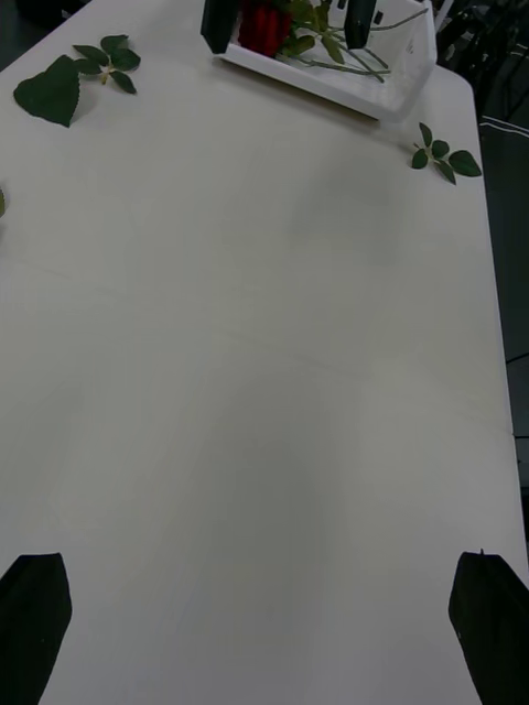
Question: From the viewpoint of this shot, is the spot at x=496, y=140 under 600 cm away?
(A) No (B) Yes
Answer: B

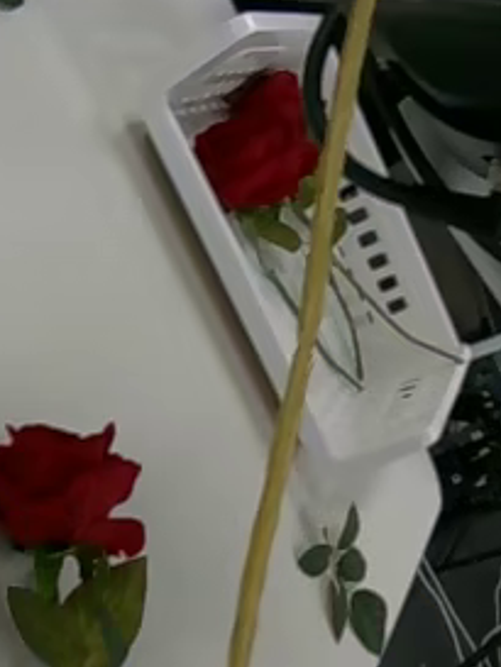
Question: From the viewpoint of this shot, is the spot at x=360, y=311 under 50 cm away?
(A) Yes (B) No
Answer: B

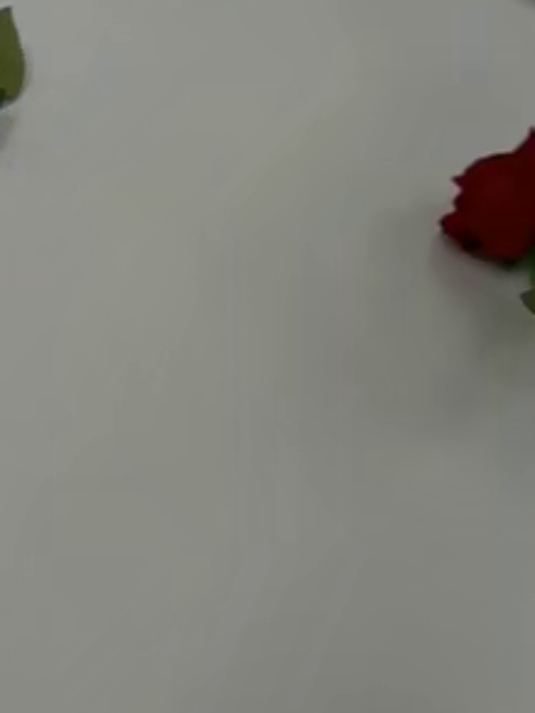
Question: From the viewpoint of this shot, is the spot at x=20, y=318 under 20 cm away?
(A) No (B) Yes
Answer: A

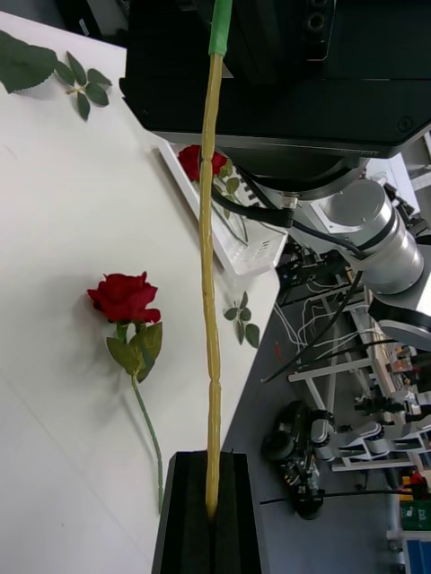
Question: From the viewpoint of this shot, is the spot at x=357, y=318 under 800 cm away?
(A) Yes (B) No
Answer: A

